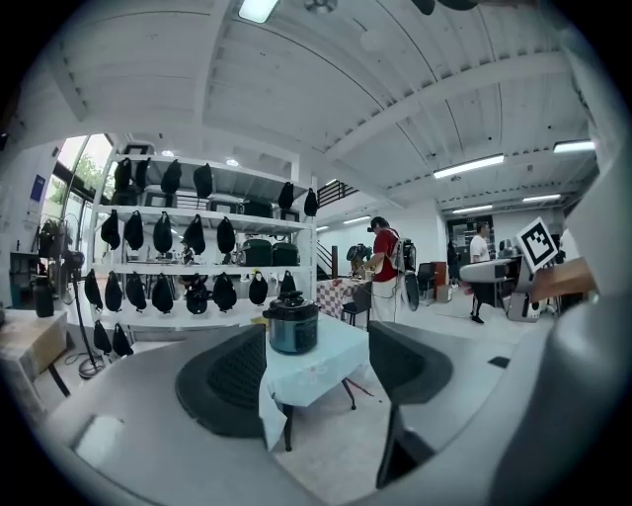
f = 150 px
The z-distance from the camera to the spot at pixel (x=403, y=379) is 50 millimeters.
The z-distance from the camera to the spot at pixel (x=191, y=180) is 1144 millimeters.
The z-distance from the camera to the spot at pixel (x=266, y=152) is 1860 millimeters.
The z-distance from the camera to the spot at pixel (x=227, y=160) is 2625 millimeters.
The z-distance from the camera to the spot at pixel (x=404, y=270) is 1542 millimeters.
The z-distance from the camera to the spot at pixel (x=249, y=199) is 1315 millimeters.
